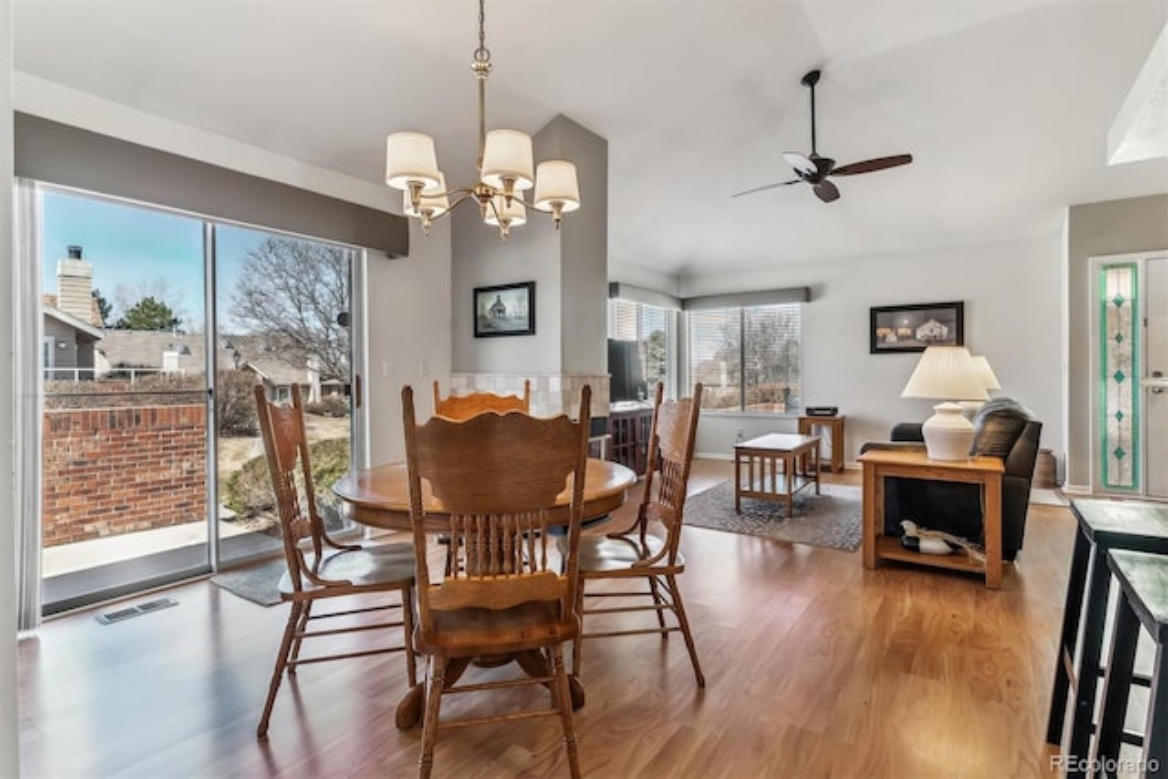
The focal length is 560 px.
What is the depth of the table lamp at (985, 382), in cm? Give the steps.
Edge pixels: (984, 356), (973, 422)
Real span ≈ 36.5 cm
Apparent span = √((984 - 973)² + (422 - 356)²) = 67 px
Distance from the camera = focal length · real span / apparent span = 560 · 36.5 / 67 = 305.1 cm
